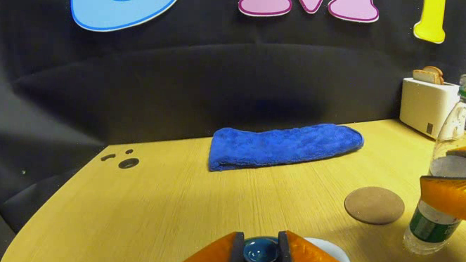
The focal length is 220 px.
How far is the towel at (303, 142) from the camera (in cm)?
48.2
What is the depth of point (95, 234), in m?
0.245
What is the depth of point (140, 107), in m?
0.509
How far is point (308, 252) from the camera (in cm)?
10.5
